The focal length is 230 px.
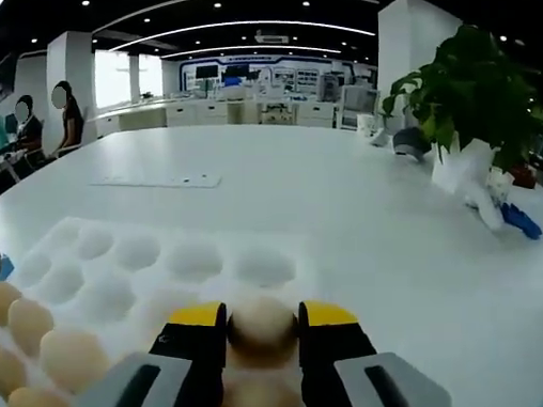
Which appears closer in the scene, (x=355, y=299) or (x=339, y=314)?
(x=339, y=314)

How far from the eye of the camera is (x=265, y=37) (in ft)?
17.34

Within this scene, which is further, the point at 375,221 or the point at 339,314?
the point at 375,221

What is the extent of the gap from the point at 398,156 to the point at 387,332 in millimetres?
570

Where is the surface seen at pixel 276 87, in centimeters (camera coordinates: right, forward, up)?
(8.3, 300.6, 170.8)

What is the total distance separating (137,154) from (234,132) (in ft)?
1.09

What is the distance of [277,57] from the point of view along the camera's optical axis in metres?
5.66

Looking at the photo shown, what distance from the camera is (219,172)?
0.42 meters

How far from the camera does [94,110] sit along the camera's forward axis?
3.56 metres

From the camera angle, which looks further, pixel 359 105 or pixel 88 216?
pixel 359 105

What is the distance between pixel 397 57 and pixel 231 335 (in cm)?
374.9

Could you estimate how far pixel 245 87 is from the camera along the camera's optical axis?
2.70 metres

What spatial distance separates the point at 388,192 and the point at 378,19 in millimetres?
4259

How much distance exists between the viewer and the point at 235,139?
65.4cm

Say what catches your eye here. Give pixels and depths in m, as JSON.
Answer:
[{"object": "white egg tray", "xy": [173, 259], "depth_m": 0.167}]

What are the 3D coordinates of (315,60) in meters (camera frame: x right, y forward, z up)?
(1.350, 5.600, 4.201)

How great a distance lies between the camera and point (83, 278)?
130 millimetres

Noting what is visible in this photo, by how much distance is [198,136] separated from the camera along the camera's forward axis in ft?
2.29
